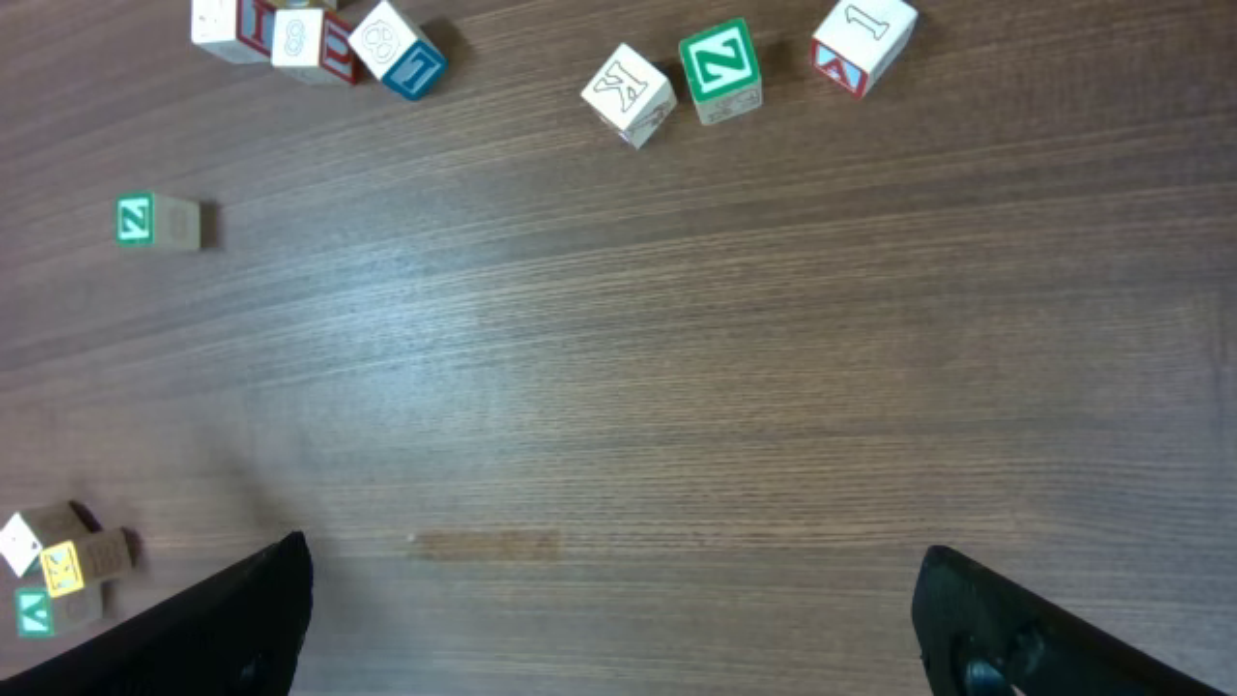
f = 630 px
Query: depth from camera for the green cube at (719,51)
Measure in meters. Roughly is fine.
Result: Looks like 0.27 meters.
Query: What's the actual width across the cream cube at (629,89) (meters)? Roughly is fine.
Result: 0.04 meters, roughly.
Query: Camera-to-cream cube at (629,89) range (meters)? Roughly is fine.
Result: Its depth is about 0.28 meters.
